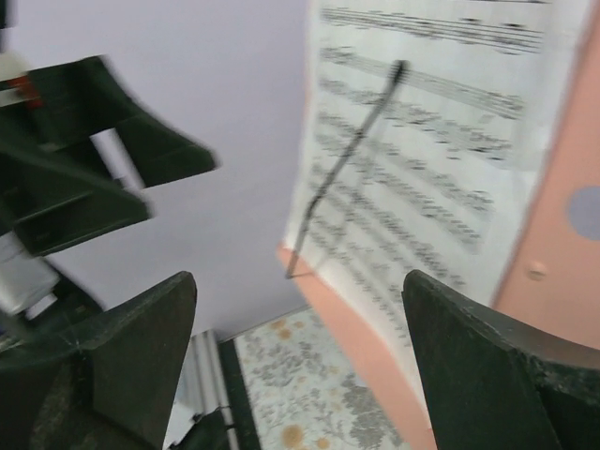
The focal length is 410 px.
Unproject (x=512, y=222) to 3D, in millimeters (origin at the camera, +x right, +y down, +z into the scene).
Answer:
(91, -1, 172)

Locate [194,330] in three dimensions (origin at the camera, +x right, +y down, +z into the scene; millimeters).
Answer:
(-239, 239, 916)

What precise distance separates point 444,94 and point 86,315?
1.788ft

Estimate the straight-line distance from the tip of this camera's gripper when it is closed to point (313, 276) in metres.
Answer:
0.20

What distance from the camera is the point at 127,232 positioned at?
2.395ft

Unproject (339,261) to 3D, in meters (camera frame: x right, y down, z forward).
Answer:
(0.032, 0.029, 0.323)

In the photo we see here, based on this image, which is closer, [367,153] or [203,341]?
[367,153]

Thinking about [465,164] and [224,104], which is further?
[224,104]

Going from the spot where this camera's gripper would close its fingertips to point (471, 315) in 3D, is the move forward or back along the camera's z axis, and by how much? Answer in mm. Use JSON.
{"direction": "back", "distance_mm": 53}

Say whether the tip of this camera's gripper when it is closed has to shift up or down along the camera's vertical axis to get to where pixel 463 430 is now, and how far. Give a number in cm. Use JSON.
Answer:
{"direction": "down", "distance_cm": 2.8}

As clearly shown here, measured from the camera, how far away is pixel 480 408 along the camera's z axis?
84 mm

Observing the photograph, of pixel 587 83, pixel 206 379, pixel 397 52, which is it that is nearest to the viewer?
pixel 587 83

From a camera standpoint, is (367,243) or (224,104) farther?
(224,104)

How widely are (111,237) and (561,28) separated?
0.73m

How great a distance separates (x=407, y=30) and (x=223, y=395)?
2.471ft

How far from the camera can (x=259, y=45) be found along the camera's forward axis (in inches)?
25.08

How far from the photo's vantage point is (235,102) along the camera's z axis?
67.1cm

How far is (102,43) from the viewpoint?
574mm

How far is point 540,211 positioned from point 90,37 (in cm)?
62.0

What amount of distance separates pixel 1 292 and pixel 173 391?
0.49m

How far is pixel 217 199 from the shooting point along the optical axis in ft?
2.47

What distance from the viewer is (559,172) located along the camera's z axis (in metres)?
0.15

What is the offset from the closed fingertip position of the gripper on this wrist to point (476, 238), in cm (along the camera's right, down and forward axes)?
(8.4, -1.4, 4.2)

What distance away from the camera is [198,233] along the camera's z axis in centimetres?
77.9

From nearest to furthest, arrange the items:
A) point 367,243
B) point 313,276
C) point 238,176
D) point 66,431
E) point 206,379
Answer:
point 66,431
point 367,243
point 313,276
point 238,176
point 206,379

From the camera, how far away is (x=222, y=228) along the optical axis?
2.595 feet

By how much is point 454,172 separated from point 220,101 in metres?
0.54
